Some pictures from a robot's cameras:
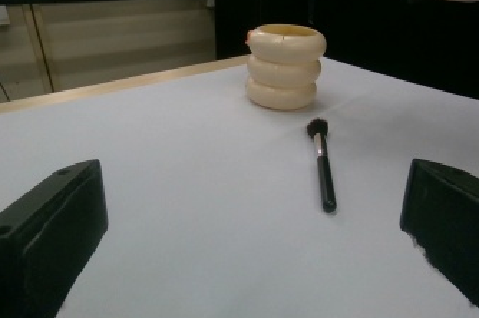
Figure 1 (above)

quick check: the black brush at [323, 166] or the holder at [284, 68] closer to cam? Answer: the black brush
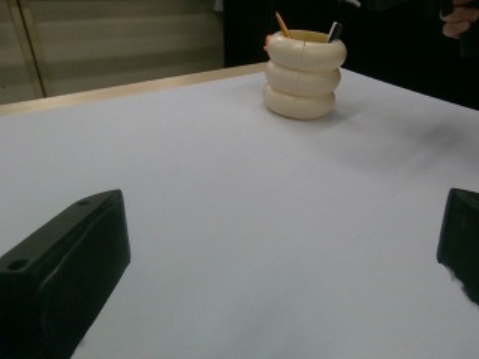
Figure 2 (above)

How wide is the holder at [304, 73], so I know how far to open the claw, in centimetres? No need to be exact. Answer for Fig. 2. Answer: 10 cm
